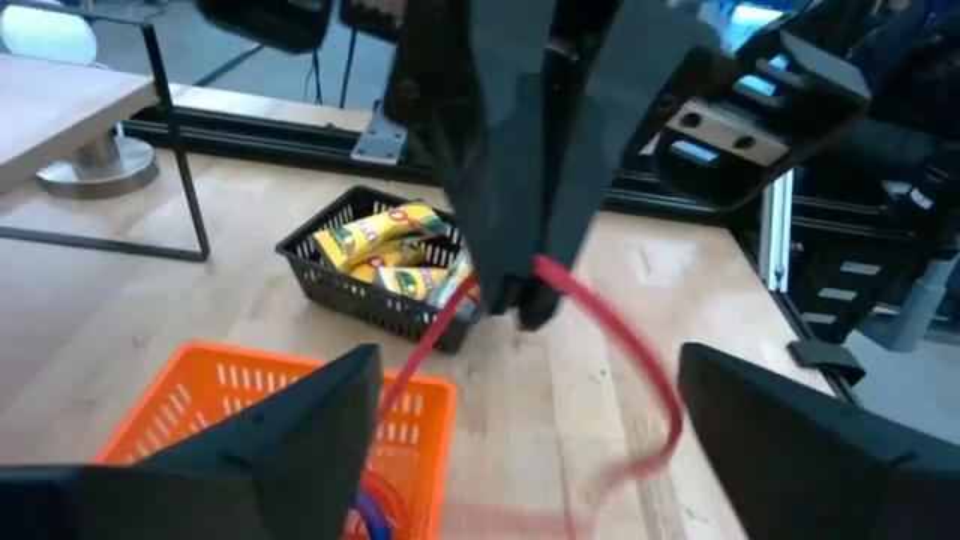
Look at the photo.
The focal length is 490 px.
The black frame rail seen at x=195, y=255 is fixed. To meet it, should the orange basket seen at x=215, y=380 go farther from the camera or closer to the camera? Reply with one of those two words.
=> Farther.
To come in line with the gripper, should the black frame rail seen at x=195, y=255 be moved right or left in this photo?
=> Right.
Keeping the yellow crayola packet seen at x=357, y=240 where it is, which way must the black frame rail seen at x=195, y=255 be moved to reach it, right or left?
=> Right.
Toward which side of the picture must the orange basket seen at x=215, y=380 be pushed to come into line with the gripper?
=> Right.
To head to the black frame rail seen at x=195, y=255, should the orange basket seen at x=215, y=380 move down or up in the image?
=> Up.
